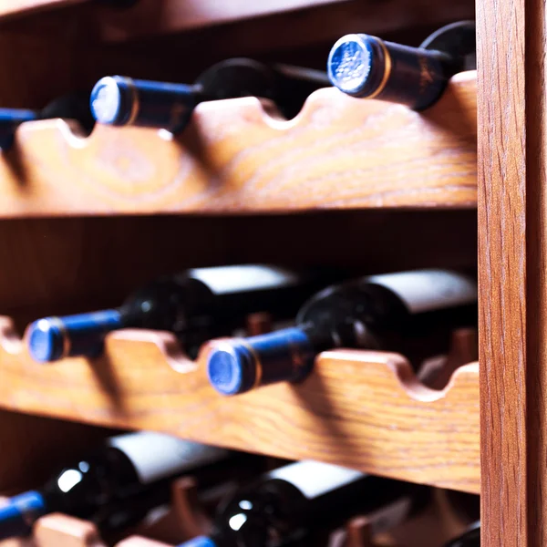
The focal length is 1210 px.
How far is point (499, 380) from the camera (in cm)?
60.9
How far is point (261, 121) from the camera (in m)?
0.715
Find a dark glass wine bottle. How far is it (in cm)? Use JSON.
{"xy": [181, 308], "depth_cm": 89.6}
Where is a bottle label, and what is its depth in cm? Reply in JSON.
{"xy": [164, 454], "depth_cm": 89.7}
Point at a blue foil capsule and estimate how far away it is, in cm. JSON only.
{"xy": [388, 70], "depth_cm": 63.6}
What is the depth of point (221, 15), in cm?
83.8
